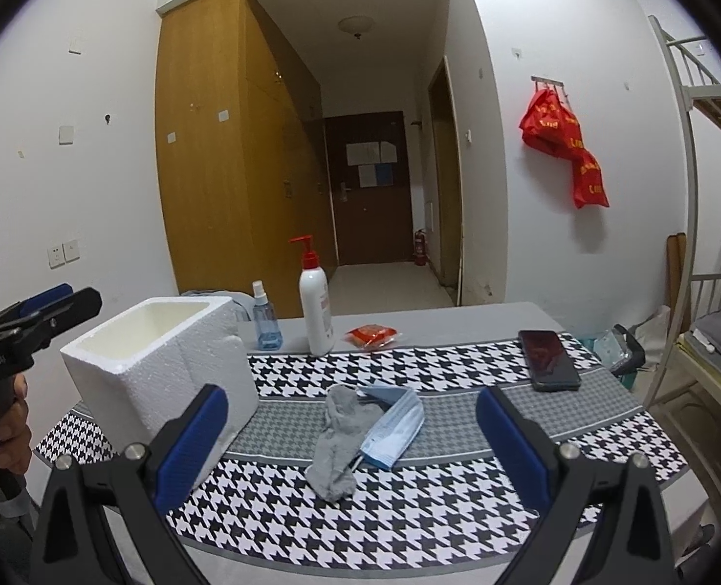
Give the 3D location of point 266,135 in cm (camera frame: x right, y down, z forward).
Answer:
(-58.0, -98.8, 162.5)

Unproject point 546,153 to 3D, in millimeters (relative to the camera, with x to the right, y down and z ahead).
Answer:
(874, -657, 1093)

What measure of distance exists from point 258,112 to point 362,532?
1.919m

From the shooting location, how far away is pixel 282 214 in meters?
1.956

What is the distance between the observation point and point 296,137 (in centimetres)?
229.9

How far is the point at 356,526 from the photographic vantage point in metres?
0.205

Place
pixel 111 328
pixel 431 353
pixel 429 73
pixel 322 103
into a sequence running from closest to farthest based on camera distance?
pixel 111 328 → pixel 431 353 → pixel 429 73 → pixel 322 103

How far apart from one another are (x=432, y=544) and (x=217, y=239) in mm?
1644

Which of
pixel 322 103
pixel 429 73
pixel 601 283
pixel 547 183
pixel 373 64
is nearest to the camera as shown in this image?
pixel 547 183

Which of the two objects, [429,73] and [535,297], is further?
[429,73]

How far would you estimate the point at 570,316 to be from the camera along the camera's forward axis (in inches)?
54.22

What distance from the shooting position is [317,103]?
3.145 m

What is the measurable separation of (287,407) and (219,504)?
0.562ft

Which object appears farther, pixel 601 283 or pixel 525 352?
pixel 601 283

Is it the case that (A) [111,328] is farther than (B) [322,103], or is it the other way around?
(B) [322,103]

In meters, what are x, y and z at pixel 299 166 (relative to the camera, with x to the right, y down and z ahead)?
(-0.517, -1.088, 2.377)

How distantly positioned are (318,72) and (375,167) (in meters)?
1.486

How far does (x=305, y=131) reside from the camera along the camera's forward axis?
261.2cm

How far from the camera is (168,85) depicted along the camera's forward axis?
117.8 cm

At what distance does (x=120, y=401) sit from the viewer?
0.613ft

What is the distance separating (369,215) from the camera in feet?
12.747

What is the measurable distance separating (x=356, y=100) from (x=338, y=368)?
393.5 cm
